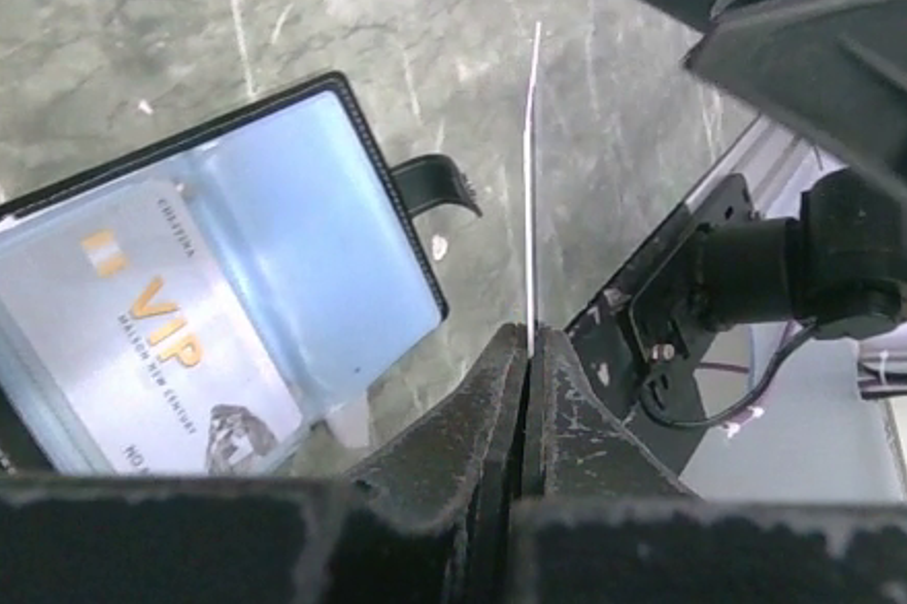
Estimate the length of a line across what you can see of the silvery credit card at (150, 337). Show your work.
Physical span ≈ 5.3 cm
Edges: (59, 389), (233, 291)
Apparent span = √((233 - 59)² + (389 - 291)²) = 200 px
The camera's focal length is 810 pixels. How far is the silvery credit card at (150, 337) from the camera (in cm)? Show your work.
Distance from the camera = focal length · physical span / apparent span = 810 · 5.3 / 200 = 21.5 cm
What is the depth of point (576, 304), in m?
0.406
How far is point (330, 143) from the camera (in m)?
0.280
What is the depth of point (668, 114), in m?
0.517
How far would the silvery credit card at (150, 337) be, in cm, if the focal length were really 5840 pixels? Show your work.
Distance from the camera = focal length · physical span / apparent span = 5840 · 5.3 / 200 = 154.8 cm
